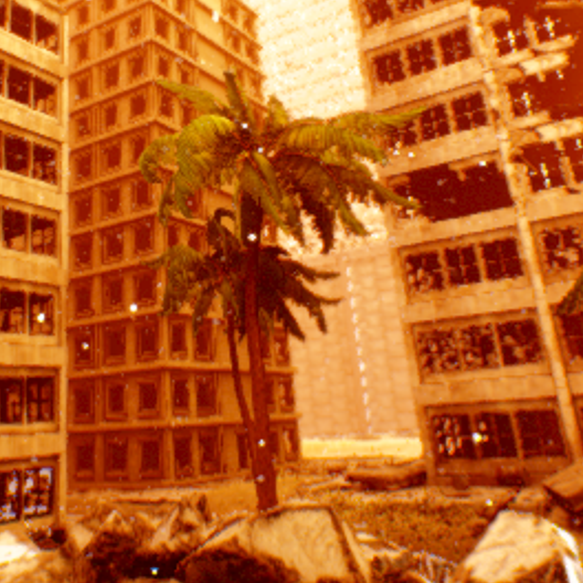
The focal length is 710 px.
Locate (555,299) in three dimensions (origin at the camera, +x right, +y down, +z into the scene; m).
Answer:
(8.98, -0.06, 26.89)

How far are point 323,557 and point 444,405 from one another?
2123 cm

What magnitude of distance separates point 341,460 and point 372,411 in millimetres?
21889

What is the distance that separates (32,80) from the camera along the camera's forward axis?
26.8m

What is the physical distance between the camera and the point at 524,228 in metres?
27.4

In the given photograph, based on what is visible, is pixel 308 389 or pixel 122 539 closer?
pixel 122 539

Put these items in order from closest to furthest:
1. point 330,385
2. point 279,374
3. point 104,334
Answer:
point 104,334 < point 279,374 < point 330,385

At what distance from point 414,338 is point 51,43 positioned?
36.1 metres

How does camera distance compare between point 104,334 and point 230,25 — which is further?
point 230,25

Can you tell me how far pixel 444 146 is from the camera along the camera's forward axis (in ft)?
95.4

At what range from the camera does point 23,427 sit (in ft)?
81.1

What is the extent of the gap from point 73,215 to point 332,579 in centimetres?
4196

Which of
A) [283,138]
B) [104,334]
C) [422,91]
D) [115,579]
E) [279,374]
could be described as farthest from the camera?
[279,374]

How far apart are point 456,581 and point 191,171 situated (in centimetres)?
1129

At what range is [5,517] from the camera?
2619cm

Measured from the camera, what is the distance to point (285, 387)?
53.7 metres

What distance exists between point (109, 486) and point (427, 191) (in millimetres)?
24218

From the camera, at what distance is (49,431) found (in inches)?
1015

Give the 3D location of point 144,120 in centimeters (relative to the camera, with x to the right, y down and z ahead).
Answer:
(-952, -1108, 4356)

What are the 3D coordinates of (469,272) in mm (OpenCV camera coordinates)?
(8798, -1354, 38421)

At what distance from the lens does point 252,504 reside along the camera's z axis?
29704 millimetres

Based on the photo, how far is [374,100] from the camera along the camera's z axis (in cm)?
3069

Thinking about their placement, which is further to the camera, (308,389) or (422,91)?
(308,389)
